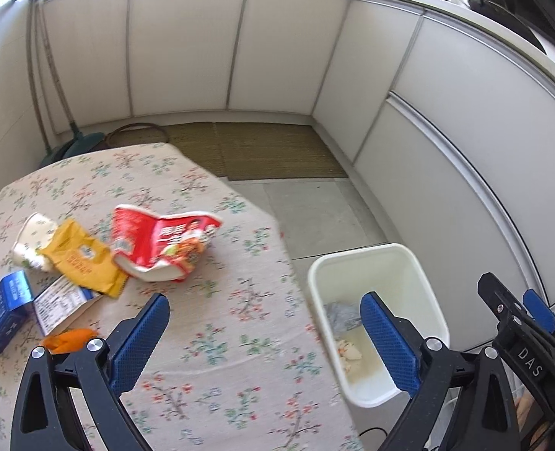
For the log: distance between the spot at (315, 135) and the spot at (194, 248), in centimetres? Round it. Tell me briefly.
distance from the spot at (315, 135) to the spot at (194, 248) is roughly 100 cm
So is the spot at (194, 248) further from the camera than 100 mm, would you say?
yes
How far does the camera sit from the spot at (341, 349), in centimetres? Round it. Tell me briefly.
The spot at (341, 349) sits 48 cm from the camera.
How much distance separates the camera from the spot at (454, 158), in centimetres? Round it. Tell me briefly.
Relative to the camera, the spot at (454, 158) sits at a depth of 45 cm.
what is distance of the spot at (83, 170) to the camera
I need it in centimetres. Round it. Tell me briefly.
In camera coordinates, the spot at (83, 170) has a depth of 31 cm.
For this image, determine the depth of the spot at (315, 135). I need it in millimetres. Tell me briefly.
Looking through the camera, the spot at (315, 135) is about 1087 mm away.
